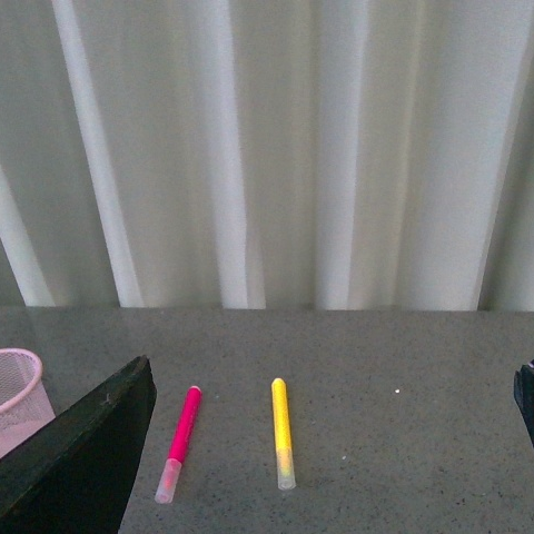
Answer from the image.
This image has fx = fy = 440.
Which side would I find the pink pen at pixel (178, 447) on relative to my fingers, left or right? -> Left.
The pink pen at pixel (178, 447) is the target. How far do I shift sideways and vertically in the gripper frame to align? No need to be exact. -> 0.12 meters left / 0.29 meters down.
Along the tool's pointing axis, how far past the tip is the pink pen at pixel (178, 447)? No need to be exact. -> 0.21 meters.
